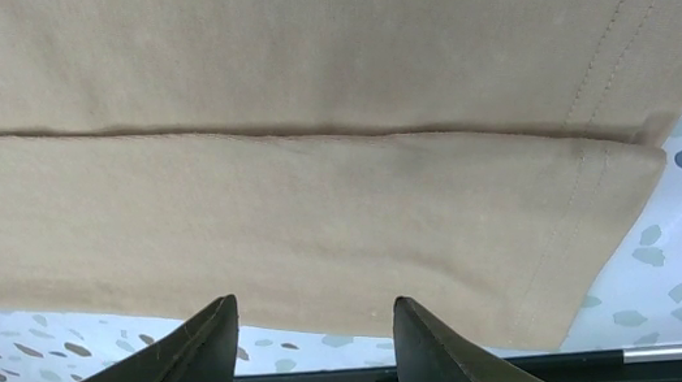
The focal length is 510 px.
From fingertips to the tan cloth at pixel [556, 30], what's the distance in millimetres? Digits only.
99
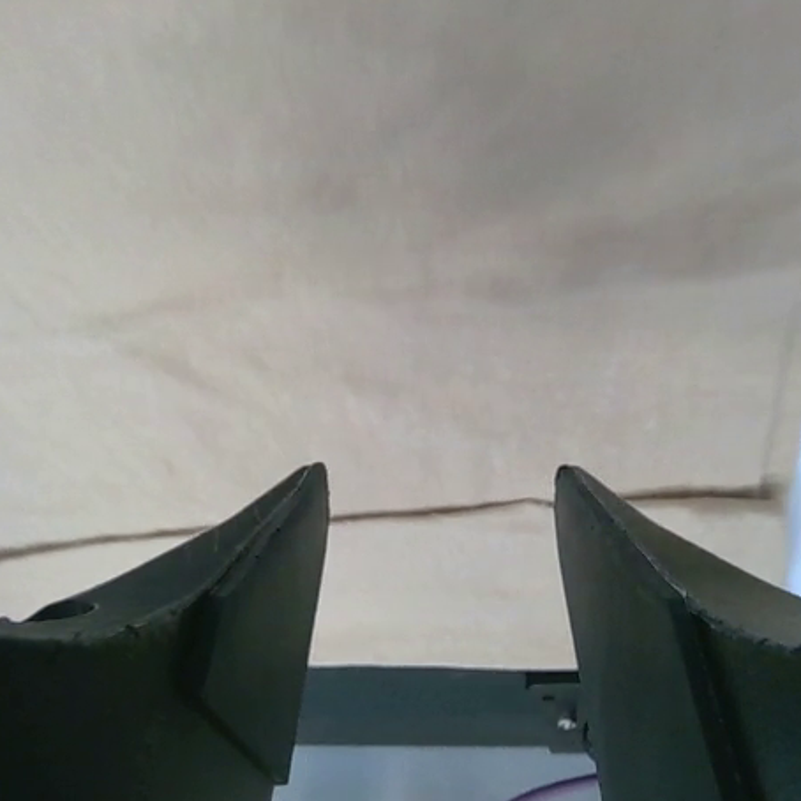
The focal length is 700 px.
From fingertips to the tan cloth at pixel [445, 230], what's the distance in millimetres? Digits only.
64
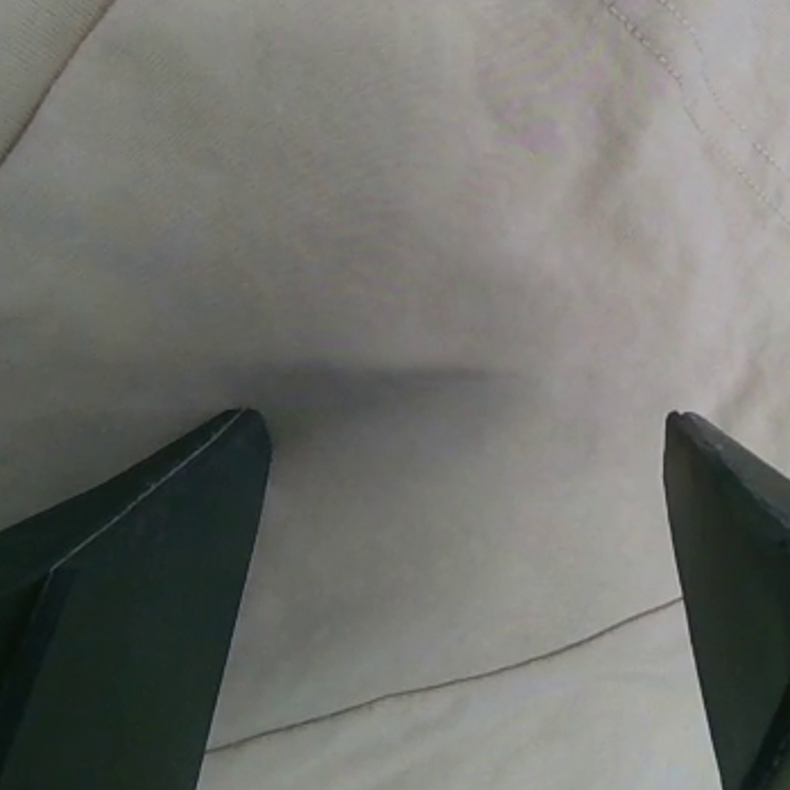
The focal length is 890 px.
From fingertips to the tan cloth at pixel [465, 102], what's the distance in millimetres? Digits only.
57
